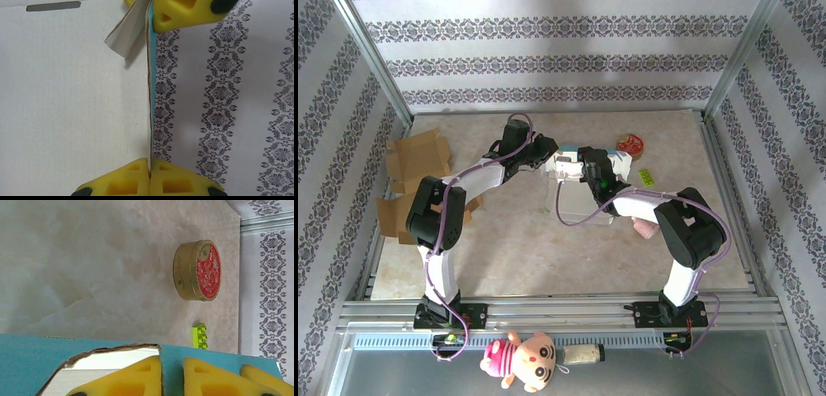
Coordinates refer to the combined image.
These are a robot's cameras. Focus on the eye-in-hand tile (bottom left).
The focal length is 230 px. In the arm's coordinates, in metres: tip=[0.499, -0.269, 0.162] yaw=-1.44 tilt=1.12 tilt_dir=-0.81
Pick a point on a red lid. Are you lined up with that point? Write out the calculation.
Red lid: pixel (199, 270)
Spot straight below the gripper: (5, 340)
Error right in the image ≈ 0.231 m
Error up in the image ≈ 0.080 m
Image right, in the arm's axes = (cos(yaw), sin(yaw)) = (cos(-1.44), sin(-1.44)) = (0.130, -0.991)
Image up, in the arm's axes = (-sin(yaw), cos(yaw)) = (0.991, 0.130)
Move = error right · image right + error up · image up = 0.231 · (0.130, -0.991) + 0.080 · (0.991, 0.130) = (0.109, -0.219) m
New position = tip + move = (0.499, -0.269) + (0.109, -0.219) = (0.608, -0.488) m
Length of the move = √(0.109² + (-0.219)²) = 0.245 m
Lined up (within 0.02 m)? 0.245 ≥ 0.02, so no
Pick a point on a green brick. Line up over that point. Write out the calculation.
Green brick: pixel (199, 335)
Spot straight below the gripper: (5, 340)
Error right in the image ≈ 0.299 m
Error up in the image ≈ -0.023 m (measured in the arm's xy plane; from this camera angle, the point appears above the landing spot)
Image right, in the arm's axes = (cos(yaw), sin(yaw)) = (cos(-1.44), sin(-1.44)) = (0.130, -0.991)
Image up, in the arm's axes = (-sin(yaw), cos(yaw)) = (0.991, 0.130)
Move = error right · image right + error up · image up = 0.299 · (0.130, -0.991) + (-0.023) · (0.991, 0.130) = (0.016, -0.299) m
New position = tip + move = (0.499, -0.269) + (0.016, -0.299) = (0.515, -0.568) m
Length of the move = √(0.016² + (-0.299)²) = 0.299 m
Lined up already (within 0.02 m)? 0.299 ≥ 0.02, so no
